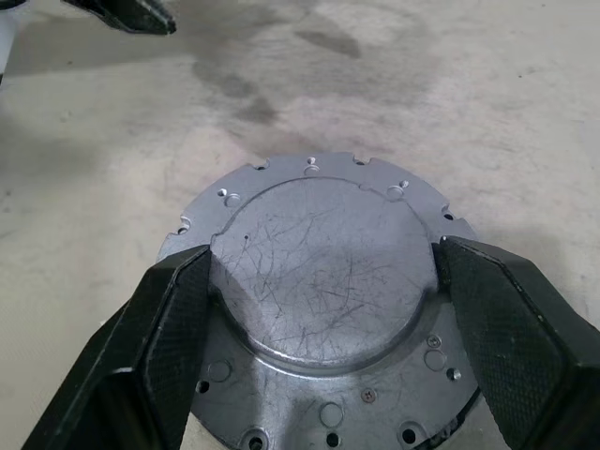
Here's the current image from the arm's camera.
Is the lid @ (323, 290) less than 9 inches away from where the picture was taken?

Yes.

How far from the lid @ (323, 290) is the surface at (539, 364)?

Approx. 1.9 inches.

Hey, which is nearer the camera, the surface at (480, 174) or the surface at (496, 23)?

The surface at (480, 174).

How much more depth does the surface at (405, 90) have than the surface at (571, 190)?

Approx. 2.0 inches.

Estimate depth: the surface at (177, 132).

Approx. 8.1 inches.

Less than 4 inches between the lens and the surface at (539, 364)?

Yes.

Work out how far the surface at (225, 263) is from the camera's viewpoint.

Approx. 3.9 inches.

